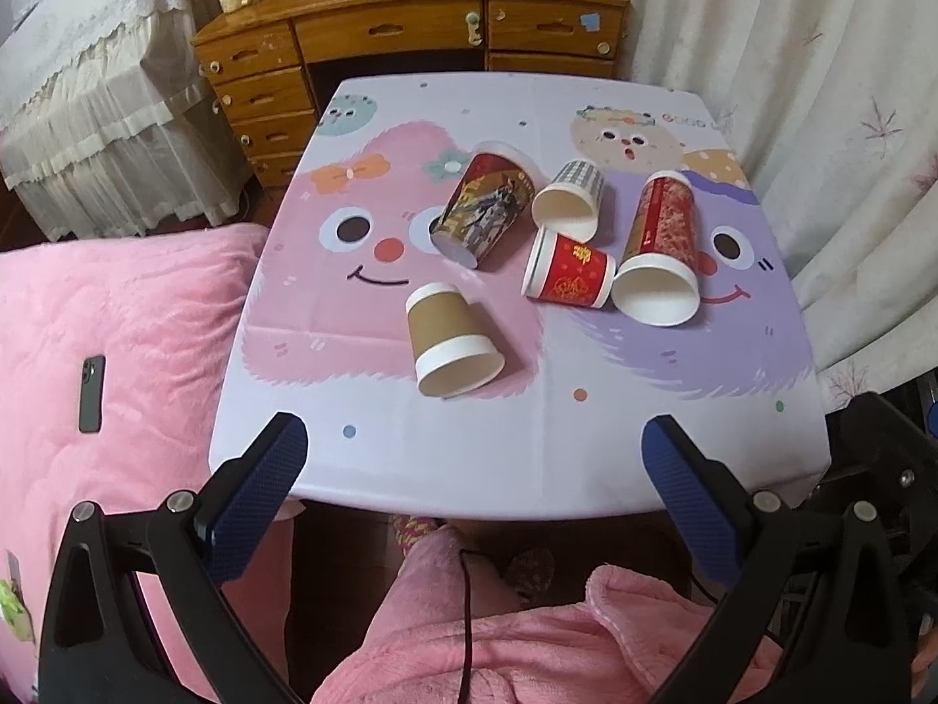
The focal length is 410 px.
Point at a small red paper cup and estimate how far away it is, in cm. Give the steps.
Position in the image: (565, 270)
Opposite edges: (562, 303), (578, 242)
Apparent size = √((578 - 562)² + (303 - 242)²) = 63 px
Real size ≈ 6.6 cm
Distance = focal length × real size / apparent size = 410 × 6.6 / 63 = 43.0 cm
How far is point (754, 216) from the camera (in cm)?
53.5
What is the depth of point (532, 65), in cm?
116.6
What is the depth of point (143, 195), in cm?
129.4
